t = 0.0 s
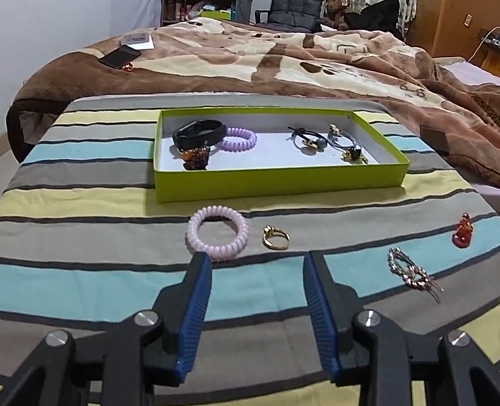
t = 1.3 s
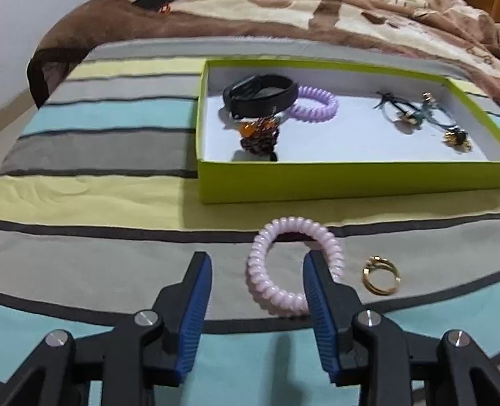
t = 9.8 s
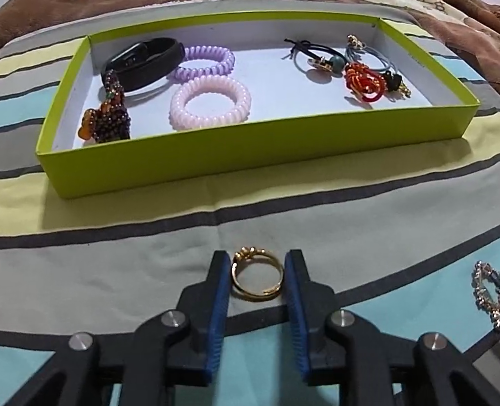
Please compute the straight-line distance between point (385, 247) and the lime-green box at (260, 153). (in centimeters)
Around 7.8 centimetres
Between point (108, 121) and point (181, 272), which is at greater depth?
Point (108, 121)
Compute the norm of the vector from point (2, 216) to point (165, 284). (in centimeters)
Around 11.0 centimetres
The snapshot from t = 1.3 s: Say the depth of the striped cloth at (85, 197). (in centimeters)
Around 18.3 centimetres
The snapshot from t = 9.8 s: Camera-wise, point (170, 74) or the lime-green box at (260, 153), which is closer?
The lime-green box at (260, 153)
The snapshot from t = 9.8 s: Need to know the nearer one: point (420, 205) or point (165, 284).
Point (165, 284)
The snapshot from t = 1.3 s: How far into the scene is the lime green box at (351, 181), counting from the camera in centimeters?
Around 18.1 centimetres
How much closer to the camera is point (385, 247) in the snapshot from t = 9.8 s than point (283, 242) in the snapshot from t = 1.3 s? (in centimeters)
3.4 centimetres
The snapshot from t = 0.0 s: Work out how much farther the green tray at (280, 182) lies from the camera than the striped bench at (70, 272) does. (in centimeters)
Around 8.9 centimetres
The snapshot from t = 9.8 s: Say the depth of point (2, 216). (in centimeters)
Around 13.4 centimetres
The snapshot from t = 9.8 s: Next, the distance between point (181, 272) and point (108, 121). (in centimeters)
Around 9.4 centimetres
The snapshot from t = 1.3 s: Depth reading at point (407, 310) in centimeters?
Around 14.3 centimetres
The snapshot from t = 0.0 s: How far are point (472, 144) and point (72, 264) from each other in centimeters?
Around 84.3 centimetres
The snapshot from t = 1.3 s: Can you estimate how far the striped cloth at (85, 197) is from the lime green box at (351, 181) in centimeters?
Around 17.0 centimetres
